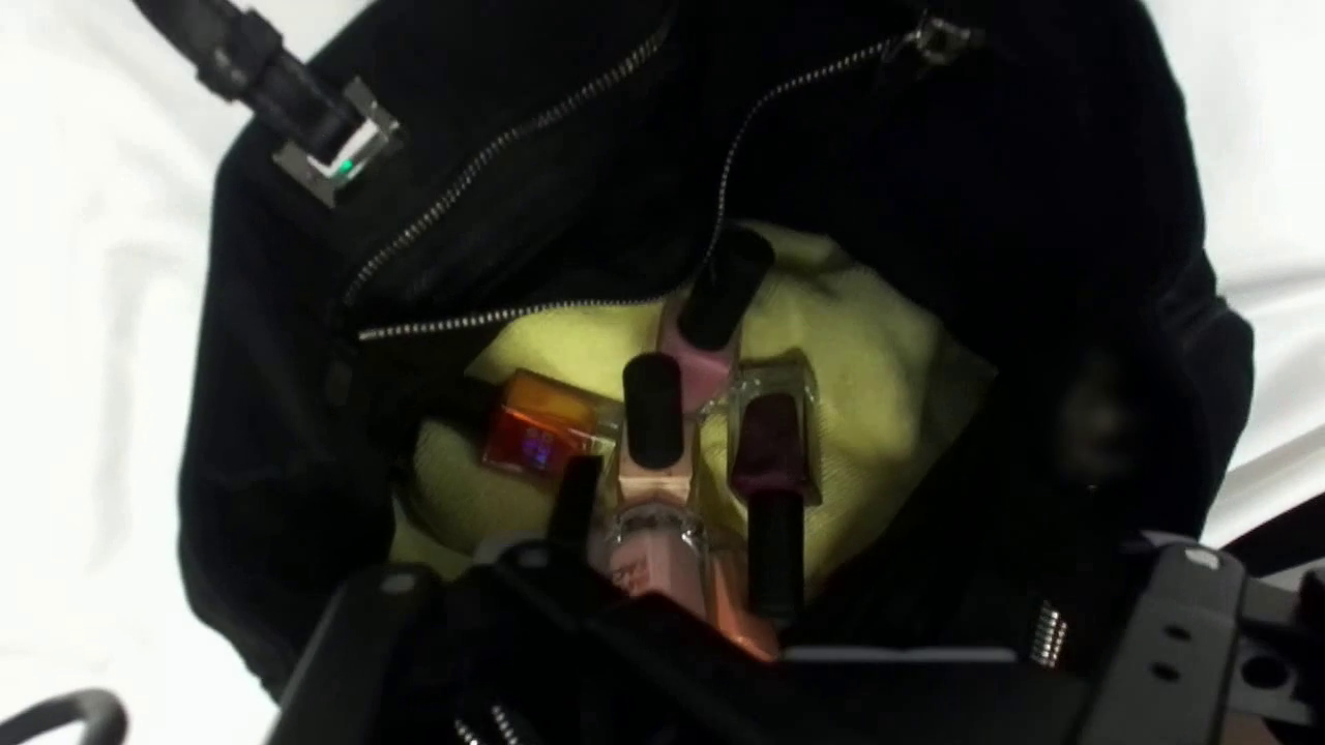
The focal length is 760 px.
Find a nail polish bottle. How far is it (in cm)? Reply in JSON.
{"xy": [701, 319], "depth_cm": 22.9}
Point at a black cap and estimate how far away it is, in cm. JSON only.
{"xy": [729, 280], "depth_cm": 21.9}
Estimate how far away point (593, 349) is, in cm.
26.5
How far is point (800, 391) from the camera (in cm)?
24.9
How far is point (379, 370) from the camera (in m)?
0.211
